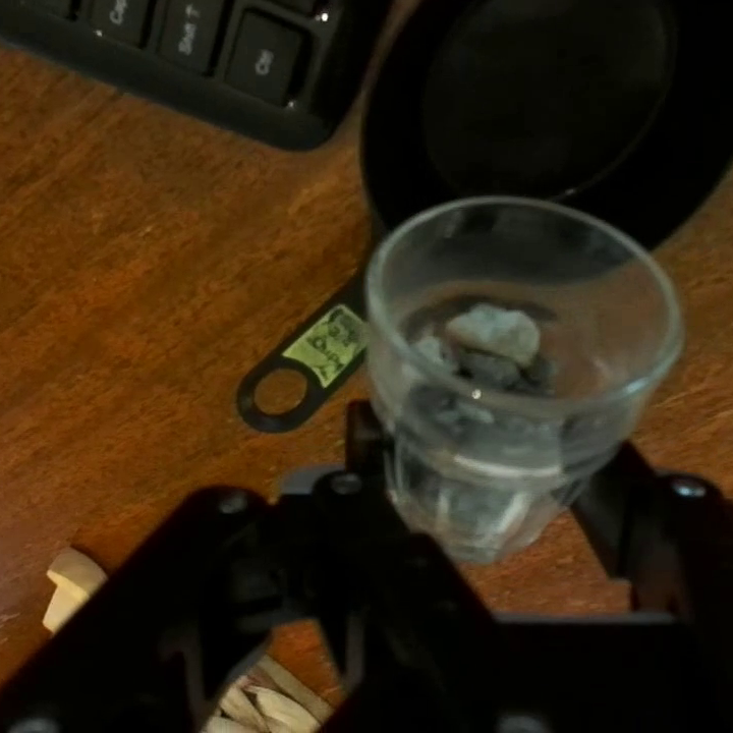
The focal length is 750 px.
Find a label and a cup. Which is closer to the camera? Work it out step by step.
Label: at (326, 349), depth ≈ 21.5 cm
Cup: at (525, 314), depth ≈ 15.3 cm
Depths: 15.3 < 21.5
Answer: cup
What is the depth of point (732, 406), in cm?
24.1
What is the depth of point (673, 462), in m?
0.26
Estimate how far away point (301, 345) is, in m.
0.22
